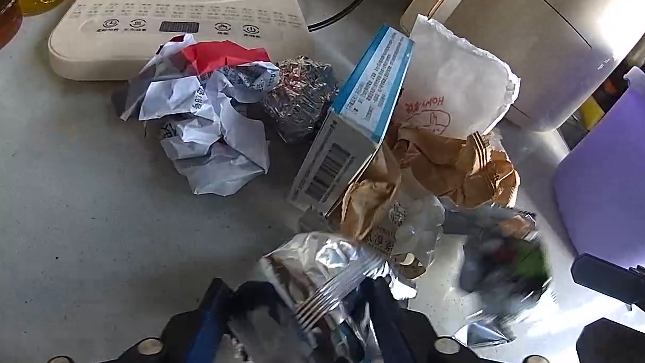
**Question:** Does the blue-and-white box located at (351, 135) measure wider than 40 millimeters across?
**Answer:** No.

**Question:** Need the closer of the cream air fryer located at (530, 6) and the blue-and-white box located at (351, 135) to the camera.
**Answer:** The blue-and-white box, it seems.

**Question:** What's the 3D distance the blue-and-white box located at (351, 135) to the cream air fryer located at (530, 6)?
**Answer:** I get 25.9 centimeters.

